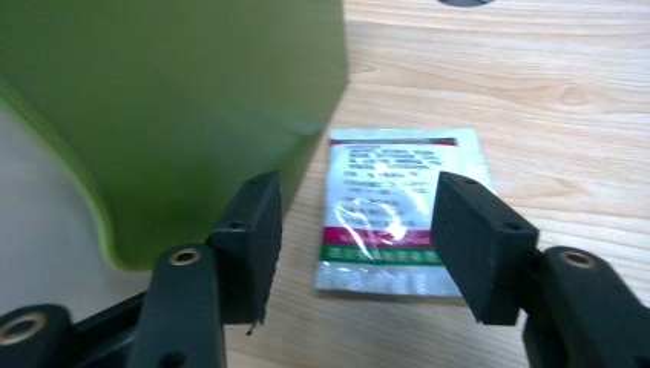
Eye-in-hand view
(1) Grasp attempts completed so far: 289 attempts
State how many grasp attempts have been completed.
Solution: 289 attempts
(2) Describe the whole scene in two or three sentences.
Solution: A shiny, mostly white packet with printed text and colored bands lies flat on a light wood-grain surface. Two dark gripper fingers reach in from the bottom, one on either side of it. A large green object with a curved edge fills the upper left.
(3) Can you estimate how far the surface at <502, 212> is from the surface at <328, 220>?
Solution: 7.2 cm.
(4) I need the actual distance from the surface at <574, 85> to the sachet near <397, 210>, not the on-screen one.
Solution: 12.6 cm.
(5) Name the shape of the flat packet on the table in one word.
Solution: Square
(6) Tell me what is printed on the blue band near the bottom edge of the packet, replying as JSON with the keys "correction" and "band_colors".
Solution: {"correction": "There is no blue band near the bottom edge; the bands there are magenta and green.", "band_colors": ["magenta", "green"]}
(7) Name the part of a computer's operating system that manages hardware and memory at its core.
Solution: The kernel
